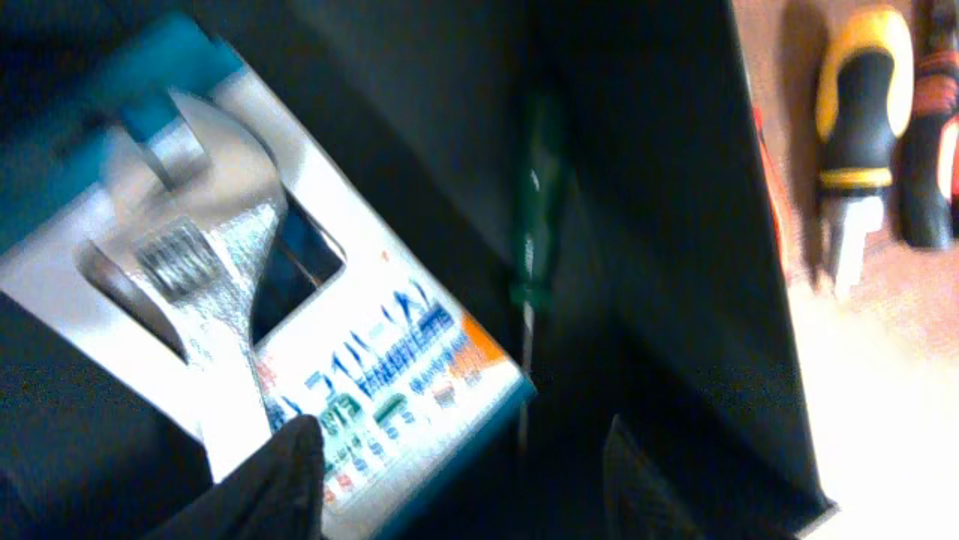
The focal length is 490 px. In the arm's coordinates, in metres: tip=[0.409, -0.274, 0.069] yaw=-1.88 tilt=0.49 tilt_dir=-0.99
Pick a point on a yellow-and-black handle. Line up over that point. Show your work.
Yellow-and-black handle: at (863, 99)
Where the gripper would land: (422, 371)
Gap right in the image ≈ 0.182 m
Gap up in the image ≈ 0.097 m
Image right, in the arm's axes = (cos(yaw), sin(yaw)) = (cos(-1.88), sin(-1.88)) = (-0.304, -0.953)
Image up, in the arm's axes = (-sin(yaw), cos(yaw)) = (0.953, -0.304)
Move = gap right × image right + gap up × image up = 0.182 × (-0.304, -0.953) + 0.097 × (0.953, -0.304) = (0.037, -0.203) m
Goal = tip + move = (0.409, -0.274) + (0.037, -0.203) = (0.446, -0.477) m
Distance to move = √(0.037² + (-0.203)²) = 0.206 m
Lined up before moving (within 0.02 m)? 0.206 ≥ 0.02, so no
